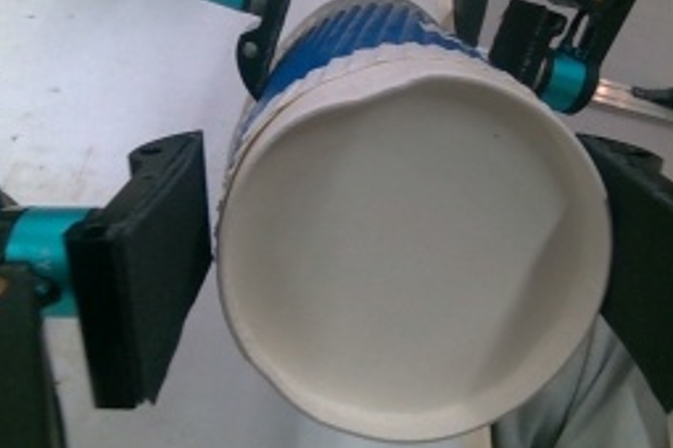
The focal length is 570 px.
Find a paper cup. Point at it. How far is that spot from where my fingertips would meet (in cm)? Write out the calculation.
Where the fingertips would meet: at (384, 203), depth ≈ 11.4 cm
Paper cup: at (415, 225), depth ≈ 8.5 cm
Forward = object depth − fingertip depth = 8.5 − 11.4 = -2.9 cm
Right of the fingertips ≈ 0.2 cm
Down from the fingertips ≈ 0.1 cm
Total distance = √(forward² + right² + down²) = √((-2.9)² + 0.2² + 0.1²) = 2.9 cm
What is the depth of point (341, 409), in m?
0.090
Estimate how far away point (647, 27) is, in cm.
133.2
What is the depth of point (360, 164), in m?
0.081
